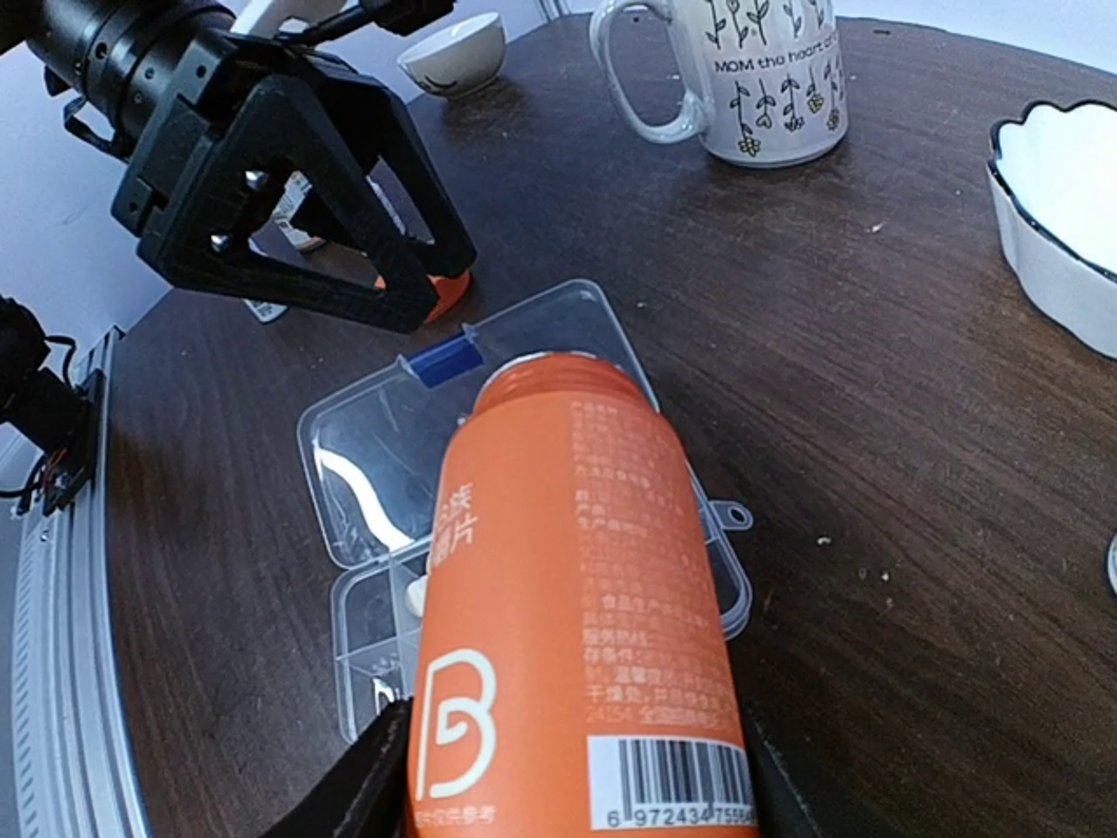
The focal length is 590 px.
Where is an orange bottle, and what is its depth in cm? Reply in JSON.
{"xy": [576, 699], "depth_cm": 6.5}
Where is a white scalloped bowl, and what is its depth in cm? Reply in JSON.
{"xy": [1053, 166], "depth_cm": 17.5}
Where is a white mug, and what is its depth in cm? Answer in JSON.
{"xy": [761, 77], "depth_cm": 23.7}
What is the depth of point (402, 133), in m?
0.202
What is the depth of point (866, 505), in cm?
16.1
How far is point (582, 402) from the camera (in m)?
0.105
